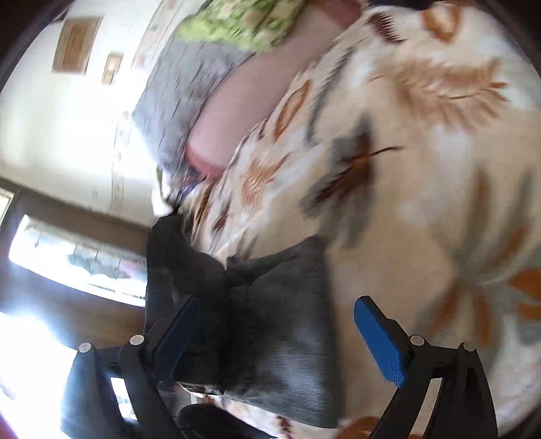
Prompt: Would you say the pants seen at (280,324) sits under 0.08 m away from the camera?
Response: no

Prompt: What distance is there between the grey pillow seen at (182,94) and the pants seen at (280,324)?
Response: roughly 65 cm

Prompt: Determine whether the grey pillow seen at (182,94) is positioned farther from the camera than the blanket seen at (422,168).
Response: yes

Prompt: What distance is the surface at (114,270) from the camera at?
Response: roughly 105 cm

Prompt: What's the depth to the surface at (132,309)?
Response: roughly 101 cm

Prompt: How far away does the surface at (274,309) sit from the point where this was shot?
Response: roughly 20 cm

